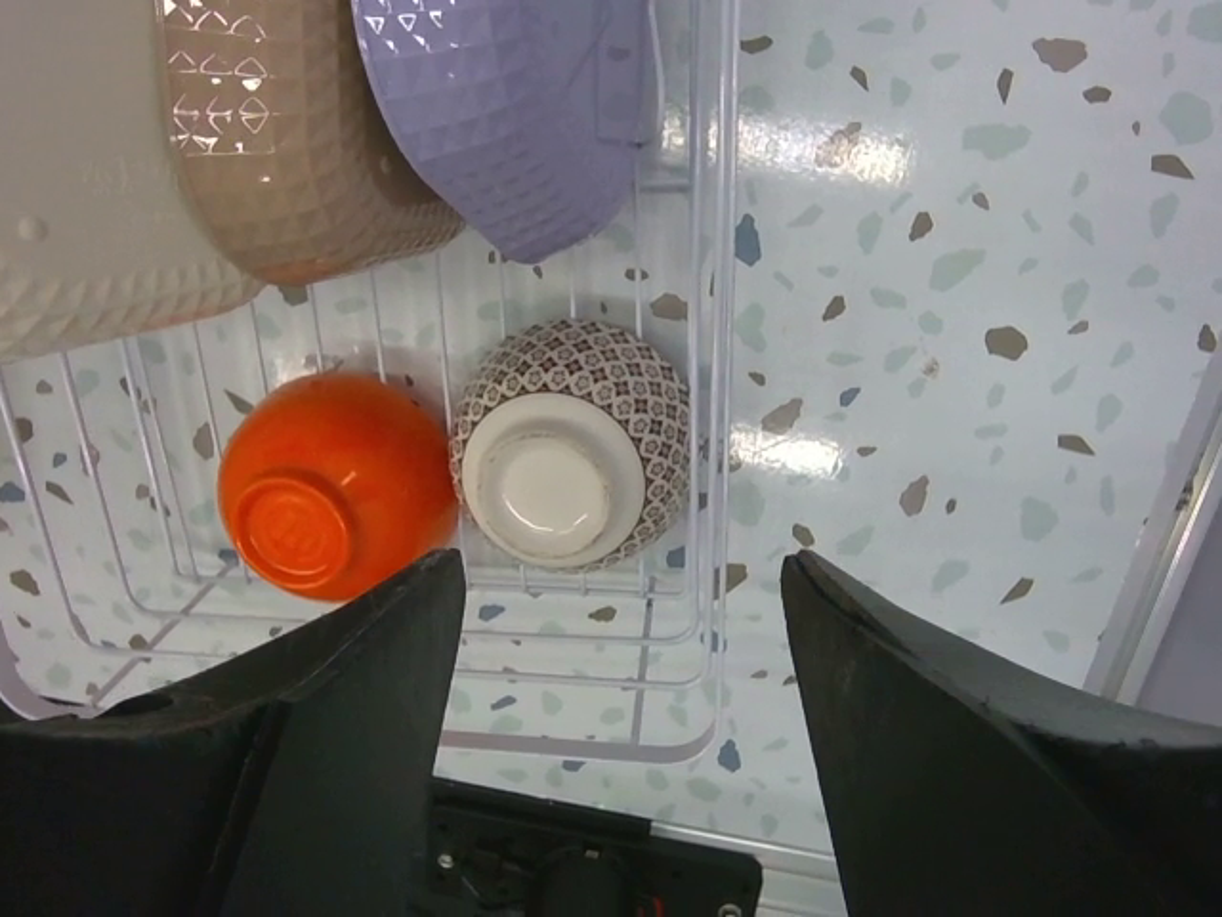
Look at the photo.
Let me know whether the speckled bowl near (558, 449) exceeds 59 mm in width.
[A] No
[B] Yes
[B] Yes

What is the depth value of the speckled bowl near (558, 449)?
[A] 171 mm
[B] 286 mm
[B] 286 mm

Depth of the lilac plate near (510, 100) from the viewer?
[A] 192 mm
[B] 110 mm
[A] 192 mm

